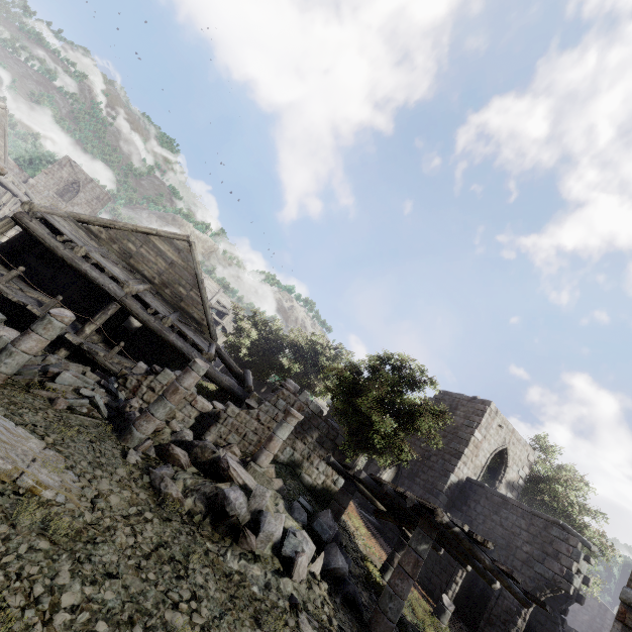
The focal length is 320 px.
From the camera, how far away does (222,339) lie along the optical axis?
22121 mm

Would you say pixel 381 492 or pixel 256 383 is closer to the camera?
pixel 381 492

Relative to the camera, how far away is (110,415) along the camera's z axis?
30.8 feet

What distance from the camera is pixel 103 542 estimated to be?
207 inches

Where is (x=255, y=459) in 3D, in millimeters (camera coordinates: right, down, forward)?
(-1874, 4497, 10063)

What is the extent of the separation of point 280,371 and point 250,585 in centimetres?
2204

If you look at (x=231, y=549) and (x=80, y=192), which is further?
(x=80, y=192)

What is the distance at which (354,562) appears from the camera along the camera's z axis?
1134 cm

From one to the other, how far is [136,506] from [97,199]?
143 feet

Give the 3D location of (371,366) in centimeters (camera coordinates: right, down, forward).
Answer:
(274, 257, 1614)

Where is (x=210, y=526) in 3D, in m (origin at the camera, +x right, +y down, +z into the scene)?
(-2.35, 4.70, 7.20)

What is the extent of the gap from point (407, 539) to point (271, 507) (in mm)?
5440

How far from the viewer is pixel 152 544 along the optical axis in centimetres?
586

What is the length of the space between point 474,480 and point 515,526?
3032 mm

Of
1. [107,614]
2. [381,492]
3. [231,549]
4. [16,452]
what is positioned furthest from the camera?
[381,492]

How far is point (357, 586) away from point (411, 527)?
7.69 feet

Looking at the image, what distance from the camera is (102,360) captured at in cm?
1236

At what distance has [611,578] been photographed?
210 feet

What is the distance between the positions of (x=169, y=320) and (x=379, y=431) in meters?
9.68

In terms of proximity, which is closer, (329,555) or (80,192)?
(329,555)

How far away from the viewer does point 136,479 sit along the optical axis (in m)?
7.35

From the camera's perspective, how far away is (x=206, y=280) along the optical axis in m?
36.7

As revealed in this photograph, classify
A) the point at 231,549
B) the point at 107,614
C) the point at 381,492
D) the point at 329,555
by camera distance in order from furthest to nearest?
the point at 381,492
the point at 329,555
the point at 231,549
the point at 107,614
